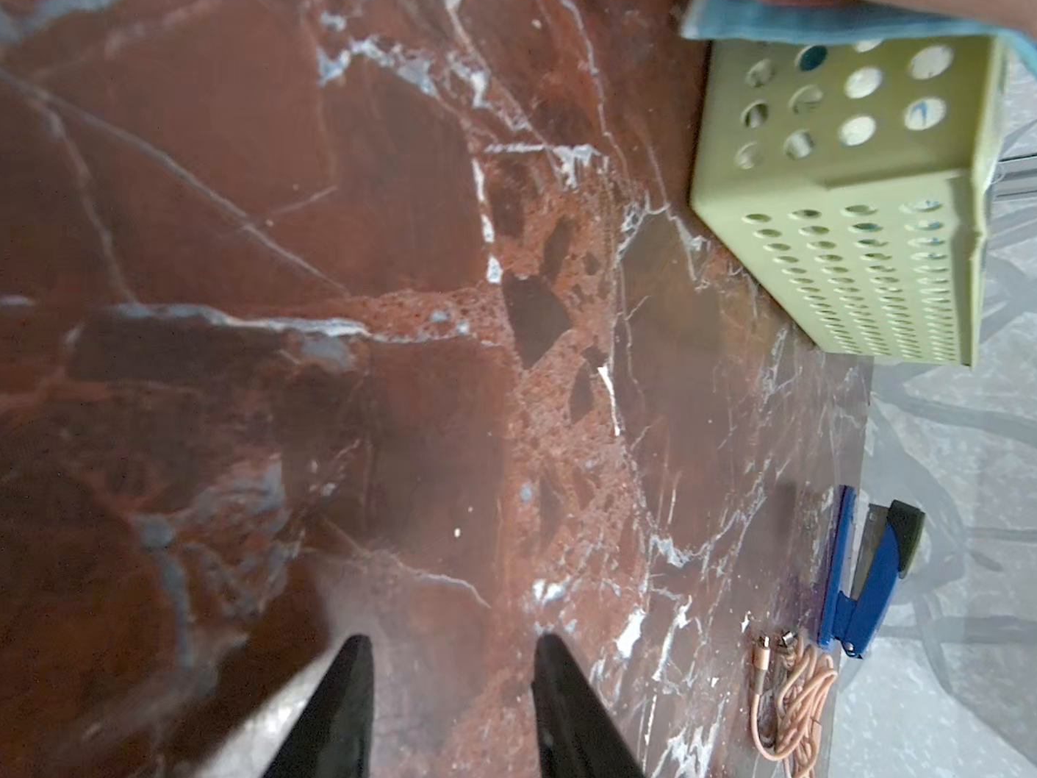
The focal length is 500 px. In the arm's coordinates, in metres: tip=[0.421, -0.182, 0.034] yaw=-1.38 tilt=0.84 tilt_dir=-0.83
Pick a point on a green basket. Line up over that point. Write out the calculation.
Green basket: pixel (851, 140)
Where the gripper would land: (382, 624)
Offset right in the image ~ 0.149 m
Offset up in the image ~ 0.121 m
Image right, in the arm's axes = (cos(yaw), sin(yaw)) = (cos(-1.38), sin(-1.38)) = (0.190, -0.982)
Image up, in the arm's axes = (-sin(yaw), cos(yaw)) = (0.982, 0.190)
Move = offset right * image right + offset up * image up = 0.149 * (0.190, -0.982) + 0.121 * (0.982, 0.190) = (0.147, -0.123) m
New position = tip + move = (0.421, -0.182) + (0.147, -0.123) = (0.568, -0.305) m
Distance to move = sqrt(0.147**2 + (-0.123)**2) = 0.192 m
Lined up already (within 0.02 m)? 0.192 >= 0.02, so no
